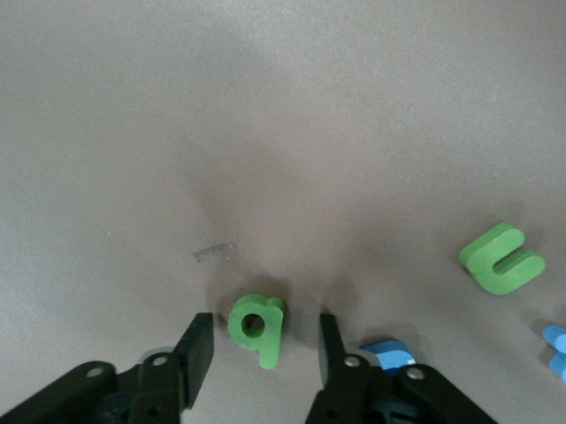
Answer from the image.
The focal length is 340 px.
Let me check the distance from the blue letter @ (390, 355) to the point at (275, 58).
13.2 cm
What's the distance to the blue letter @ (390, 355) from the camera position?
14.8 cm
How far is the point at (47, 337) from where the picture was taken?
17.0 cm
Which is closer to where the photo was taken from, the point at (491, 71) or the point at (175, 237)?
The point at (491, 71)
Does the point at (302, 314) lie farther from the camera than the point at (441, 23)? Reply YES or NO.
YES
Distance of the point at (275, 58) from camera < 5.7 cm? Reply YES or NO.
NO
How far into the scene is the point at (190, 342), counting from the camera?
13.2 cm
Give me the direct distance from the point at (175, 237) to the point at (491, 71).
14.2 cm
